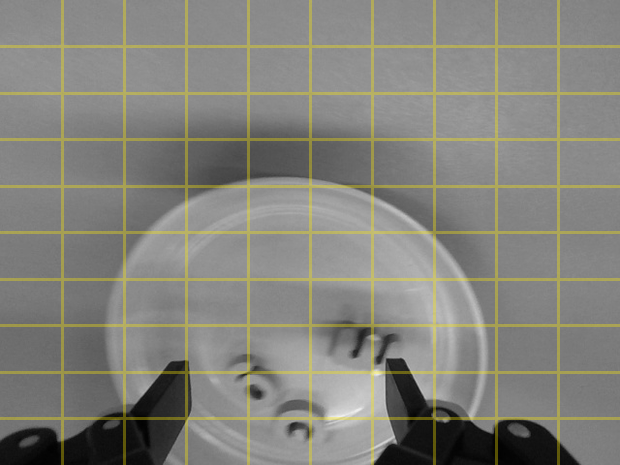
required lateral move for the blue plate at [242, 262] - left
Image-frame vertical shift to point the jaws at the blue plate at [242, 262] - up
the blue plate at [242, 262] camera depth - 20 centimetres
